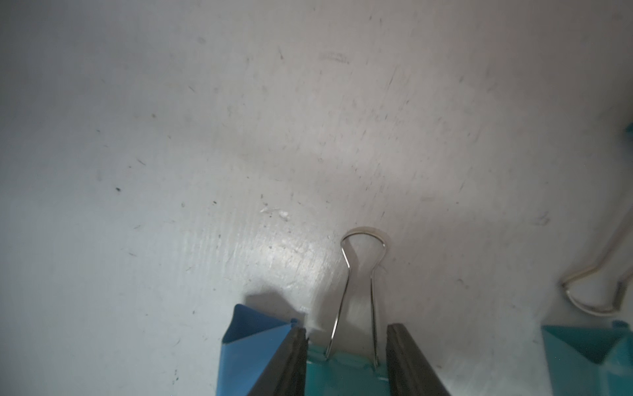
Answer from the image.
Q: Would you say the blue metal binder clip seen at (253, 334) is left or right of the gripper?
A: Left
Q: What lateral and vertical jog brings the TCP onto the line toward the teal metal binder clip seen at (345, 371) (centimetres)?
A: Right 0.4 cm and down 1.5 cm
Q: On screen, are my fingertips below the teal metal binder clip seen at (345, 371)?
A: No
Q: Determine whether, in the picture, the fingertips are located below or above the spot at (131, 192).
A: Below
